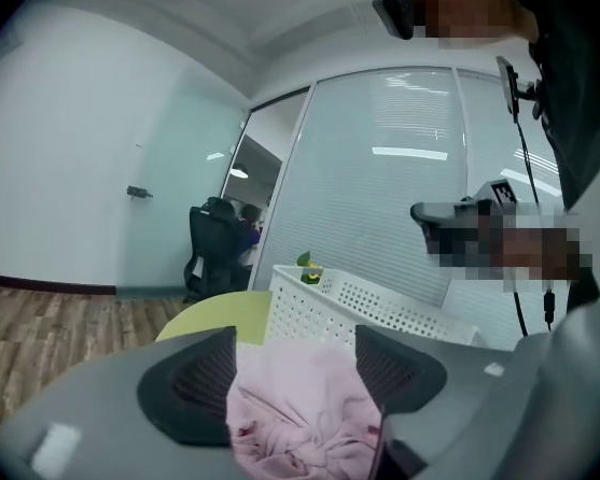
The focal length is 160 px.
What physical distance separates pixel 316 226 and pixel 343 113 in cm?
87.4

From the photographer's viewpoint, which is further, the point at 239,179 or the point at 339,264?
the point at 239,179

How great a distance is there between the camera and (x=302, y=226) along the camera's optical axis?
1.05 meters

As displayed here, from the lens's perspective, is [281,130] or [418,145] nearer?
[418,145]

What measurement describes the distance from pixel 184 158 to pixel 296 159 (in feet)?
3.94

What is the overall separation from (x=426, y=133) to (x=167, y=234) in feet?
7.46

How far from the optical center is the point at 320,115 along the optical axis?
1.12 m

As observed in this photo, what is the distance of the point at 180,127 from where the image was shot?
1.25 meters

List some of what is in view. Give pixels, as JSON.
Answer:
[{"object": "pink clothes", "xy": [305, 431]}, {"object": "table", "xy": [213, 315]}]

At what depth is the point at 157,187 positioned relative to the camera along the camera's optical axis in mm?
1254

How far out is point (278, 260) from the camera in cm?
112.2

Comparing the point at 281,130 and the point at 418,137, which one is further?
the point at 281,130

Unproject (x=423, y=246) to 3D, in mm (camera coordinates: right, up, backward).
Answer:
(590, -27, -667)

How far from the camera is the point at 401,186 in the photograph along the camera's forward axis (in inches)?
29.97

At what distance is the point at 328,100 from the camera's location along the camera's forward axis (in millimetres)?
1105

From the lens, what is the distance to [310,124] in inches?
45.49

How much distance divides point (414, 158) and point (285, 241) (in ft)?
3.04

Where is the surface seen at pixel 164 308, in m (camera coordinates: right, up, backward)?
(-1.436, -0.704, -1.330)
